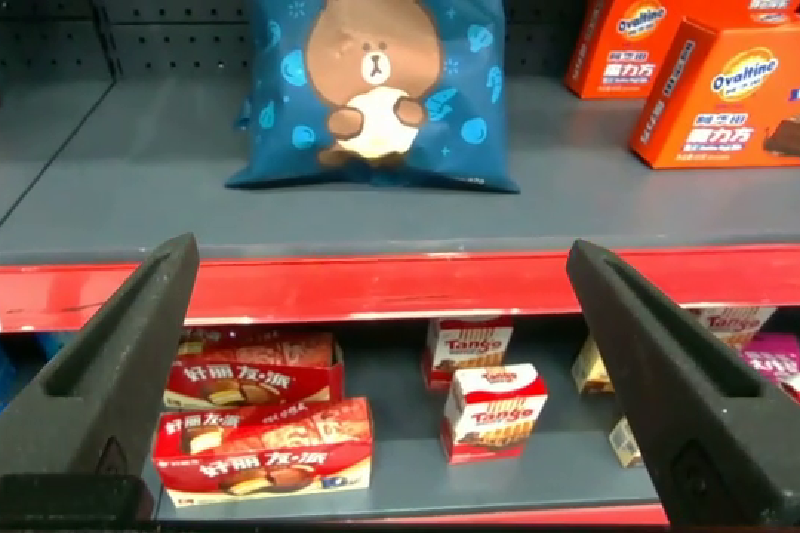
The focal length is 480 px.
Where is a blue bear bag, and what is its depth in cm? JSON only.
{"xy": [375, 108], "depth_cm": 30.6}
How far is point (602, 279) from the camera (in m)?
0.108
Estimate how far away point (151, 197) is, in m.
0.338
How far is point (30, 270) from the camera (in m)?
0.283
